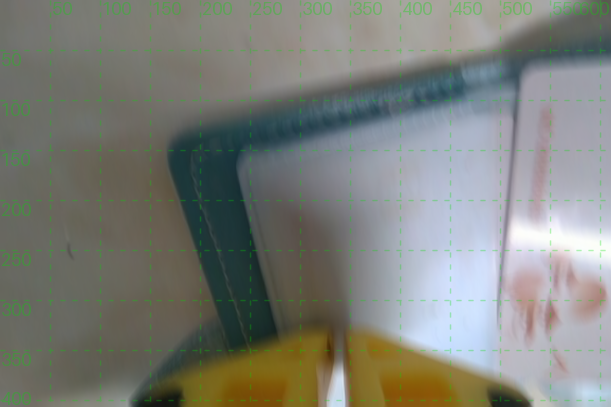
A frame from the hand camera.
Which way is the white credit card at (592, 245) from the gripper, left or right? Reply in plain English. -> Right, as far as I can tell.
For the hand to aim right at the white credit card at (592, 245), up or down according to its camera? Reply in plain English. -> In the picture, up.
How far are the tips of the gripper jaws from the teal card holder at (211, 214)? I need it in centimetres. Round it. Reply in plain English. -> About 4 cm from the teal card holder at (211, 214).
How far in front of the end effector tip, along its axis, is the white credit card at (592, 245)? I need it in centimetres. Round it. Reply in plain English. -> Something like 1 cm.
